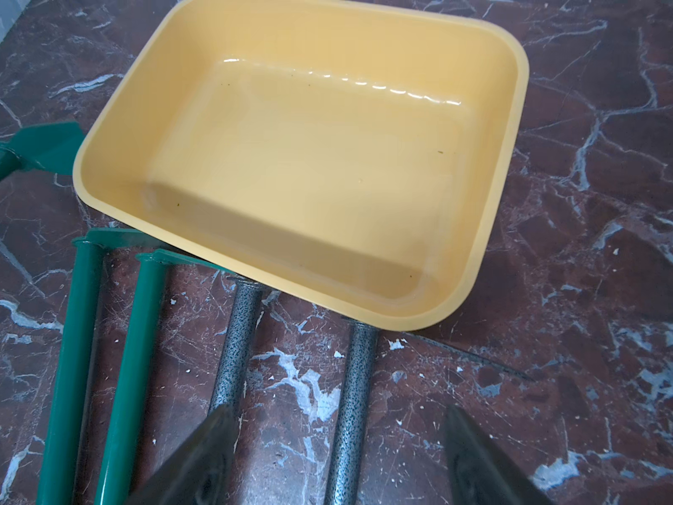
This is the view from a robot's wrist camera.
**Give the 3D distance separating pixel column 536, row 158 and pixel column 436, row 328.
A. 181 millimeters
B. 337 millimeters
C. 98 millimeters**
A. 181 millimeters

**Is pixel column 436, row 328 further away from the camera than pixel column 77, row 214?
A. Yes
B. No**
B. No

**Who's closer to the camera, pixel column 229, row 397 or pixel column 467, row 194?
A. pixel column 229, row 397
B. pixel column 467, row 194**
A. pixel column 229, row 397

**Need depth of pixel column 563, row 81 from the camera.
A. 181 millimeters
B. 466 millimeters
C. 290 millimeters
D. 113 millimeters**
C. 290 millimeters

**Checking: how far is pixel column 563, row 81 from pixel column 382, row 56?
A. 187 millimeters
B. 272 millimeters**
A. 187 millimeters

**Would you say pixel column 382, row 56 lies more than 600 millimeters from where the camera is?
A. No
B. Yes**
A. No

**Range to pixel column 536, row 158?
A. 271 millimeters
B. 1117 millimeters
C. 2267 millimeters
D. 550 millimeters**
A. 271 millimeters

